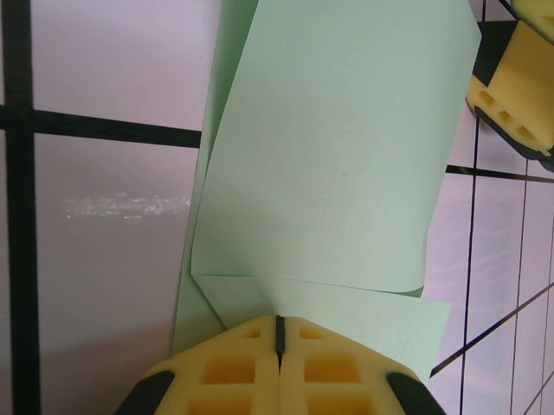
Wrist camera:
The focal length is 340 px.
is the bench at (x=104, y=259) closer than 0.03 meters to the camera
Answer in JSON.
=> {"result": false}
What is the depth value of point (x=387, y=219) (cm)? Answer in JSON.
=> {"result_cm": 13.1}
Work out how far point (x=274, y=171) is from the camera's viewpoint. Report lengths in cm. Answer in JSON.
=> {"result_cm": 9.4}
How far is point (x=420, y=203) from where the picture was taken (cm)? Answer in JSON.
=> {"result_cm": 14.7}
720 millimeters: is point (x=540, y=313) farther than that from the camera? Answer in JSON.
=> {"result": false}
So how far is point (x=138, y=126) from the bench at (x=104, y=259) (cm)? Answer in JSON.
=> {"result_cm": 2.8}
